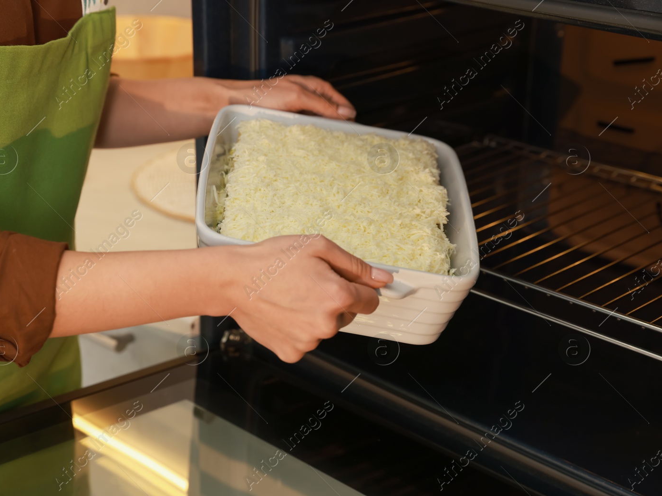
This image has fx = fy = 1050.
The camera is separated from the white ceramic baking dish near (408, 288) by 33.2 inches.
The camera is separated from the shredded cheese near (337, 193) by 38.4 inches.
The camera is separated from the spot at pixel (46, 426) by 40.0 inches.
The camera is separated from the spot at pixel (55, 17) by 40.9 inches.
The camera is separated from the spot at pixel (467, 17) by 51.0 inches.
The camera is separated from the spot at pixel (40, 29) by 40.4 inches.
